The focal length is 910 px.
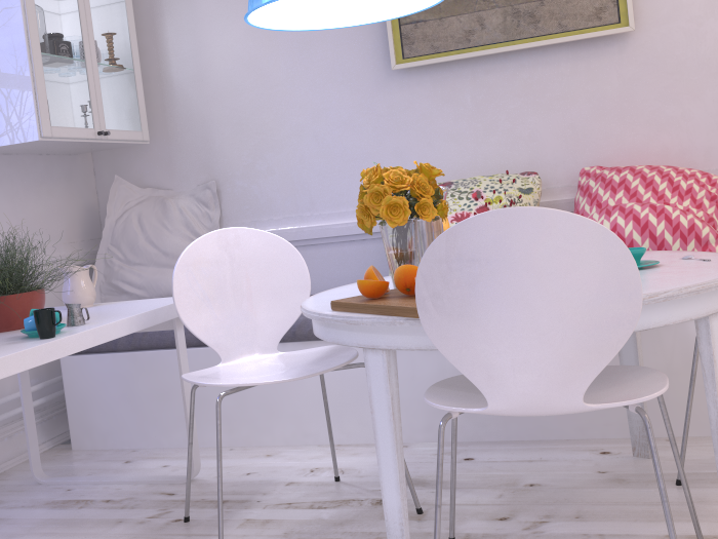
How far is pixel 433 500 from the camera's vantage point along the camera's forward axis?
8.71 feet

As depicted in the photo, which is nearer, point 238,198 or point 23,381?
point 23,381

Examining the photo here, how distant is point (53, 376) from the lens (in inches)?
154

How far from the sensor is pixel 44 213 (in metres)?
3.94

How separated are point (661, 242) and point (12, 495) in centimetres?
241

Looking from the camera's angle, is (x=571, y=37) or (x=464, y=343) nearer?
(x=464, y=343)

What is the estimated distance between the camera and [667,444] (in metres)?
2.94

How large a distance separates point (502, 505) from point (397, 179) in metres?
0.97

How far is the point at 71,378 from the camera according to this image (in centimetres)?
363

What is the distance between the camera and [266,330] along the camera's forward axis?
9.15 feet

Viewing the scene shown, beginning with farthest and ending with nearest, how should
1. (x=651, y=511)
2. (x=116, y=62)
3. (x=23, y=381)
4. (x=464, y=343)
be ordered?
(x=116, y=62), (x=23, y=381), (x=651, y=511), (x=464, y=343)

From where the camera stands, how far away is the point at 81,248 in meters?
4.18

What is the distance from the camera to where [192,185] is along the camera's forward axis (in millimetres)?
4204

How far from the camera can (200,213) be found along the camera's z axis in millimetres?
4166

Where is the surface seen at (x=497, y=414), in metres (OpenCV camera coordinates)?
(0.28, 0.29, 1.85)

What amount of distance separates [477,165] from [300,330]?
1.10 m

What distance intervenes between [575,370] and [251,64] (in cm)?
269

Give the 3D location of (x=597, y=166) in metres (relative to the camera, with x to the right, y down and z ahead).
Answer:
(0.93, -0.40, 3.60)

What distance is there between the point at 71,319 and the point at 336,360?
77cm

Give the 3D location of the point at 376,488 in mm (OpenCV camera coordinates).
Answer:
(54, 667, 2812)

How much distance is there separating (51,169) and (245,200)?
34.6 inches

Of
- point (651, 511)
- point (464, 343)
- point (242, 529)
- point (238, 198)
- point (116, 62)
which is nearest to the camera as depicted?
point (464, 343)

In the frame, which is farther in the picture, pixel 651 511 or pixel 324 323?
pixel 651 511
